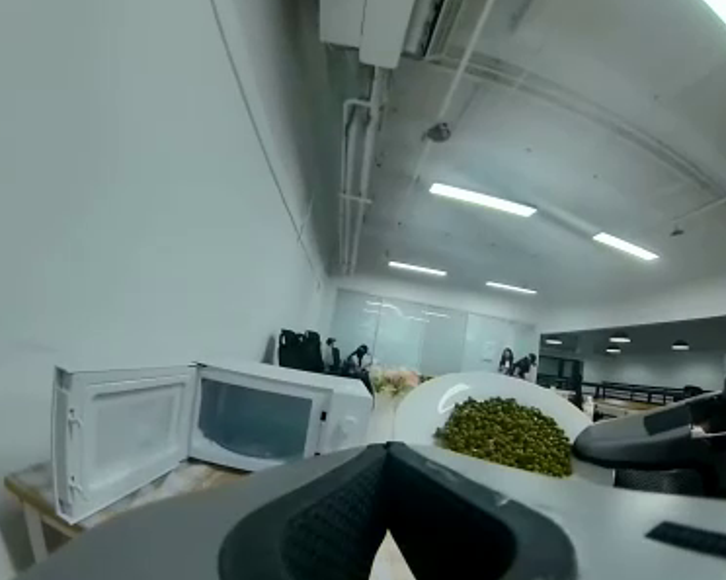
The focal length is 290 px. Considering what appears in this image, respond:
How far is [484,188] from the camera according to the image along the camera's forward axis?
12.731 feet

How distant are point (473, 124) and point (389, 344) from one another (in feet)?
13.04

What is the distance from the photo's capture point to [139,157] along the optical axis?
70.7 centimetres

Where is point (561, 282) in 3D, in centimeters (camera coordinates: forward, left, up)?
(563.1, -428.9, 20.7)

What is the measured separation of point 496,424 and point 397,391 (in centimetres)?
69.7

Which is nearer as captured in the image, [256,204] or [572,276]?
[256,204]

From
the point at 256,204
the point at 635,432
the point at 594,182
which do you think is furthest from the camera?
the point at 594,182

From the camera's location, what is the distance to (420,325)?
5577 millimetres

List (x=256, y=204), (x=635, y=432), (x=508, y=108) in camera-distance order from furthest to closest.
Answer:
(x=508, y=108), (x=256, y=204), (x=635, y=432)

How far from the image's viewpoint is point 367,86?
185.0 centimetres

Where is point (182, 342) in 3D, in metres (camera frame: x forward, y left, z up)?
(1.145, 0.772, -0.218)

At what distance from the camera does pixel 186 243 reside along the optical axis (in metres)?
1.07

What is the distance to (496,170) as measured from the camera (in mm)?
3453

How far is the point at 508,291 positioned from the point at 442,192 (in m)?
3.71

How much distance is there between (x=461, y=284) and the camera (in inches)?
224.60

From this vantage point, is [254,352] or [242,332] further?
[254,352]

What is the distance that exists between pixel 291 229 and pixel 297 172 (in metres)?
0.51

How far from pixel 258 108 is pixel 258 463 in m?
1.56

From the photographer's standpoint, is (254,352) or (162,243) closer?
(162,243)

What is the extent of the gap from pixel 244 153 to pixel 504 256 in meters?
5.62

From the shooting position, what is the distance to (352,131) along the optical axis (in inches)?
85.44

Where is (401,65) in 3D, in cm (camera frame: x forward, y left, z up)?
(229.8, -31.9, 203.1)

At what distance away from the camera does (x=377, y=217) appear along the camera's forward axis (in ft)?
17.75
